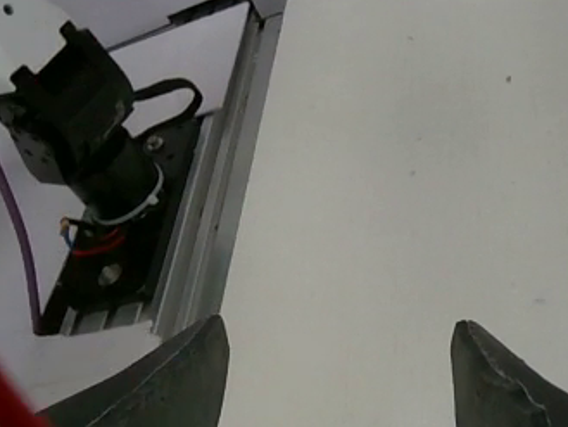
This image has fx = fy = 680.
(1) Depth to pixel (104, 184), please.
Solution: Approx. 0.53 metres
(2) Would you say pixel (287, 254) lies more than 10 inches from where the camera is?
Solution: Yes
